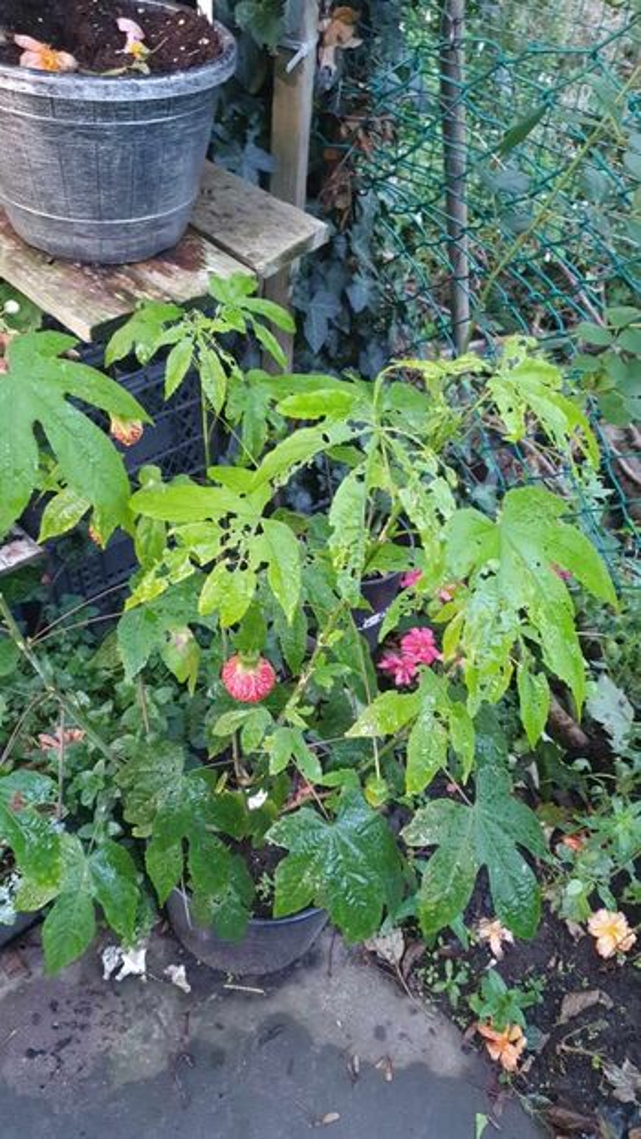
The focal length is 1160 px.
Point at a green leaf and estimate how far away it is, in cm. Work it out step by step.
Position in the image: (480, 848)
Edges: (449, 923), (486, 729)
Size in the image = sqrt((486 - 449)^2 + (923 - 729)^2) = 197 px
True size: about 22.1 cm
Depth = focal length * true size / size in the image = 1160 * 22.1 / 197 = 130.1 cm
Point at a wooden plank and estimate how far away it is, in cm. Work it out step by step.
Position in the image: (253, 224)
Edges: (200, 195), (312, 251)
Size in the image = sqrt((312 - 200)^2 + (251 - 195)^2) = 125 px
True size: about 16.7 cm
Depth = focal length * true size / size in the image = 1160 * 16.7 / 125 = 155.0 cm
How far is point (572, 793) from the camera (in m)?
2.015
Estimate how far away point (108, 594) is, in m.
2.055
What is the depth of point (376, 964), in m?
1.807
